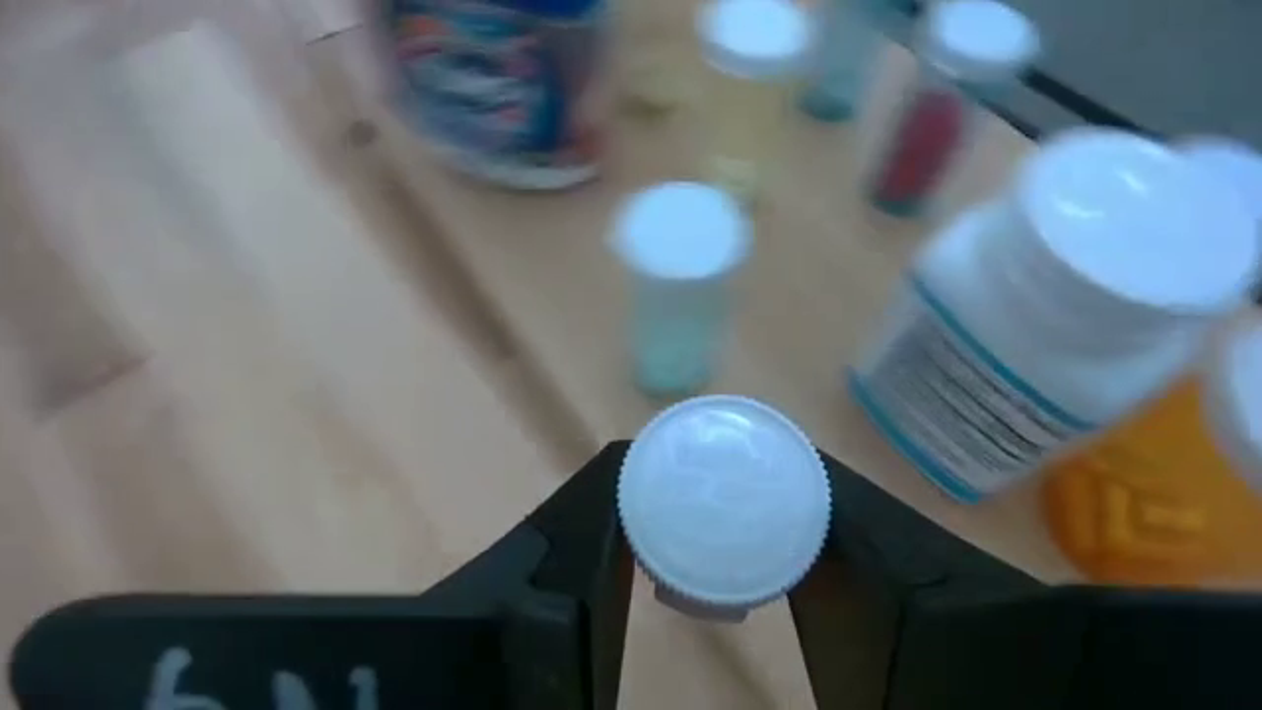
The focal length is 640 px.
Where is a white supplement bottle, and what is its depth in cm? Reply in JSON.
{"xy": [1067, 288], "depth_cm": 10.7}
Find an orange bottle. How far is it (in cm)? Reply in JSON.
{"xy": [1154, 494], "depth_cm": 13.8}
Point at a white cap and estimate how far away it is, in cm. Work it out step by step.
Position in the image: (724, 503)
Opposite edges: (676, 404), (773, 598)
Size in pixels = sqrt((773 - 676)**2 + (598 - 404)**2) = 217 px
Real size ~ 2.7 cm
Depth = focal length * real size / size in pixels = 640 * 2.7 / 217 = 8.0 cm
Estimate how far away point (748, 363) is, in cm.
19.0
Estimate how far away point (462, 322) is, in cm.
24.9
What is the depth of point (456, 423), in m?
0.229
